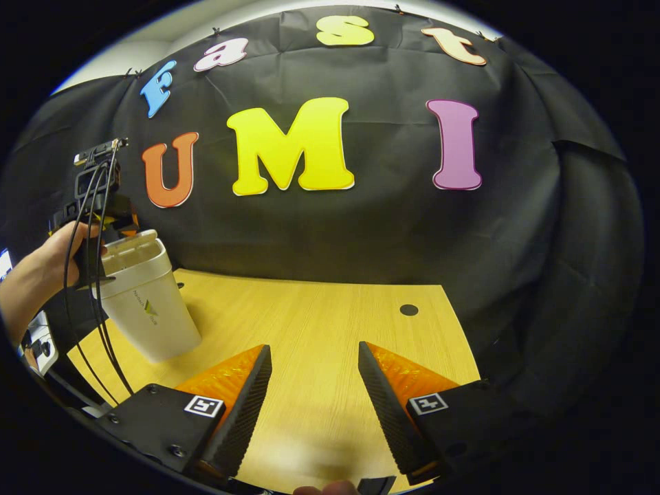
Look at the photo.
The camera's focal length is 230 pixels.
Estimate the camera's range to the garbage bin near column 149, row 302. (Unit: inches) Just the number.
12.5

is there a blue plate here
no

